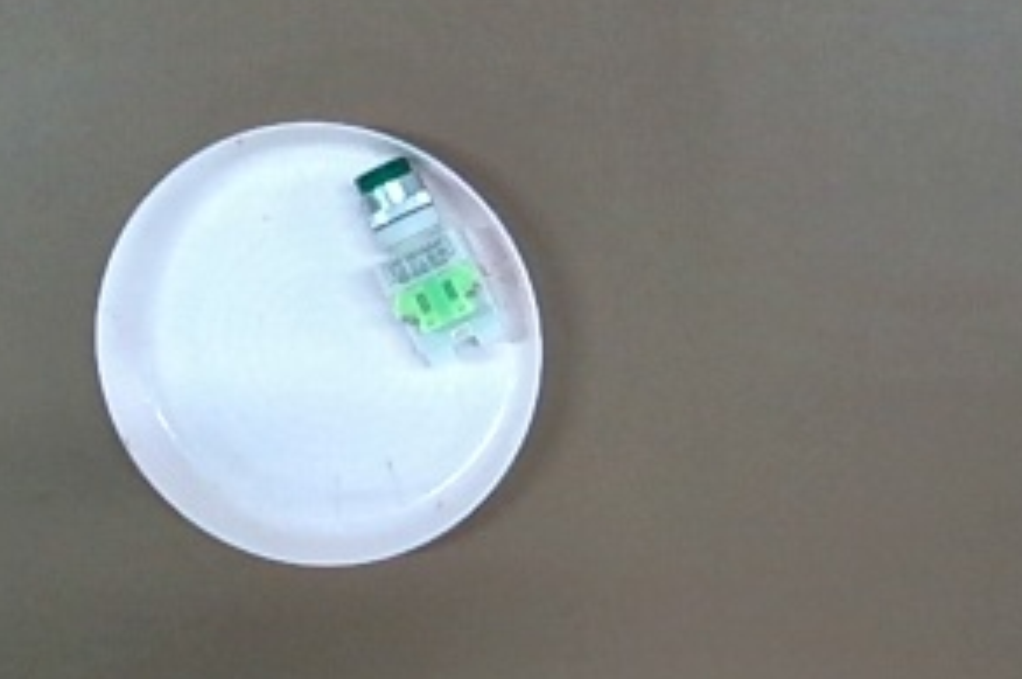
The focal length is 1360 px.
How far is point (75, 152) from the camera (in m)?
0.565
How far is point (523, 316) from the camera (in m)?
0.557
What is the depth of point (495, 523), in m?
0.585
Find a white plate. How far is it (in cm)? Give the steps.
Location: (267, 386)
Edge pixels: (96, 344), (540, 344)
Apparent size = 540 − 96 = 444 px
Actual size ≈ 18.6 cm
Depth = focal length × actual size ÷ apparent size = 1360 × 18.6 ÷ 444 = 57.0 cm
